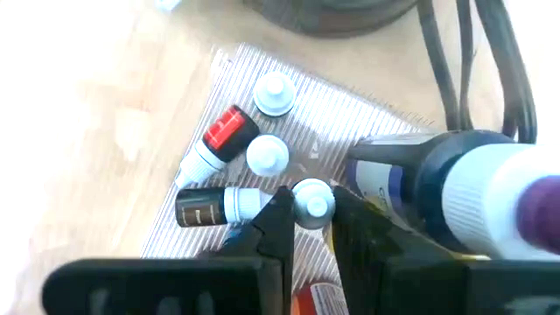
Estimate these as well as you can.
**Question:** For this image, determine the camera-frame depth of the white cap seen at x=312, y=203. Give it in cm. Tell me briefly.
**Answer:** Approximately 9.4 centimetres.

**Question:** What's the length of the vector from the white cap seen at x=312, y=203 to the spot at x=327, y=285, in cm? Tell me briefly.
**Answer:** About 8.5 centimetres.

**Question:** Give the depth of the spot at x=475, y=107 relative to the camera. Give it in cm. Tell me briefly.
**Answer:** Somewhere near 15.5 centimetres.

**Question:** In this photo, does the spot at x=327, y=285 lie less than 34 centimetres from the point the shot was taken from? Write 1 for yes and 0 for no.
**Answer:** 1

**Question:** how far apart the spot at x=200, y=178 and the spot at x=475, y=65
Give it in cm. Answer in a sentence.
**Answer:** I'd say 15.9 centimetres.

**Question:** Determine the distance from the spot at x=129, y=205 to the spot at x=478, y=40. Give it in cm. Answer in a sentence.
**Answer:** It's about 21.1 centimetres.

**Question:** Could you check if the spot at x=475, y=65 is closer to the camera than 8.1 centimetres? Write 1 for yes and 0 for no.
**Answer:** 0

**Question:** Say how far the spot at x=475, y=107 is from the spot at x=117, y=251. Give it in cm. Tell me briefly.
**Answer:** Estimated: 21.3 centimetres.

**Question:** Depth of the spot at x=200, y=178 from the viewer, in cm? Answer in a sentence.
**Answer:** I'd estimate 13.7 centimetres.

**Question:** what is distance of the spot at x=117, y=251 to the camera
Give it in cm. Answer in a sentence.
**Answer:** It's roughly 15.6 centimetres from the lens.

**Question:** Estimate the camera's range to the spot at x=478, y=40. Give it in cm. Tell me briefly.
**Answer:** About 15.4 centimetres from the camera.

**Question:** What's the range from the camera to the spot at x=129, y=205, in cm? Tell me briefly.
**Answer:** Around 15.4 centimetres.

